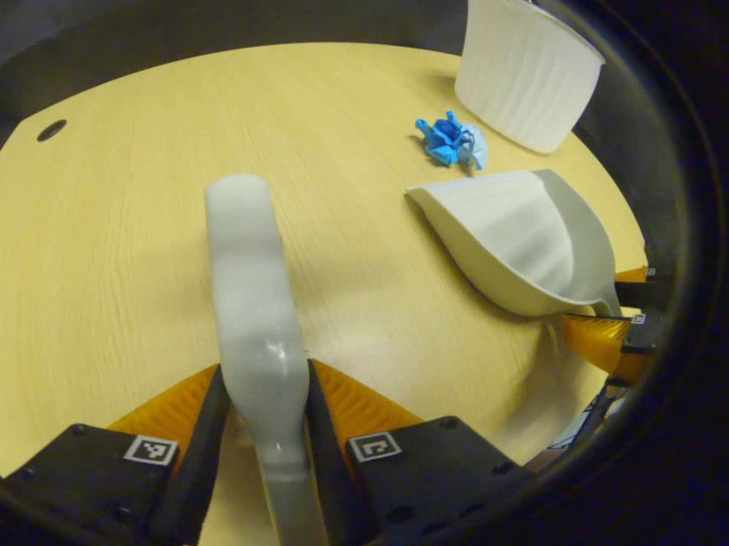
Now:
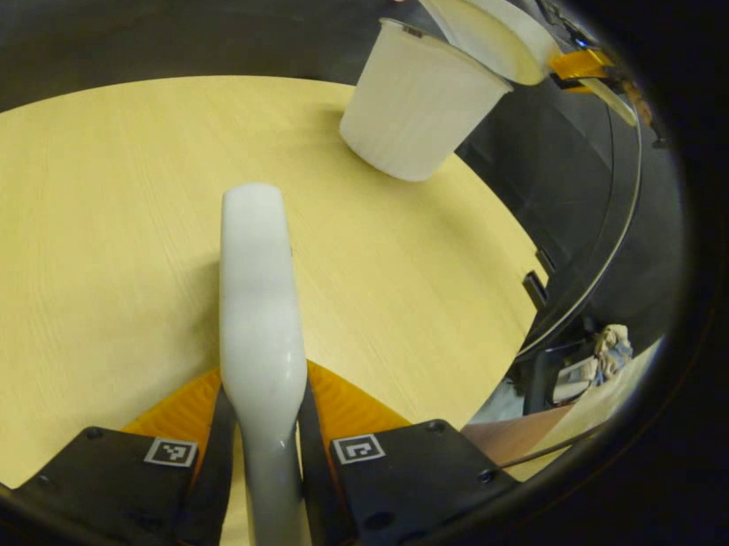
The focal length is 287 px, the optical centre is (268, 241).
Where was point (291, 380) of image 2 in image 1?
on the gripper
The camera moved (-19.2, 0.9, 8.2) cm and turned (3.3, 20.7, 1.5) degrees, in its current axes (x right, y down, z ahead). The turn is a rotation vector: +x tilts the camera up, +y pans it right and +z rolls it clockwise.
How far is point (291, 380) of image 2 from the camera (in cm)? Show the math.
In image 1: it moves with the camera, so can't triangulate
Depth by eye ≈ 10.9 cm
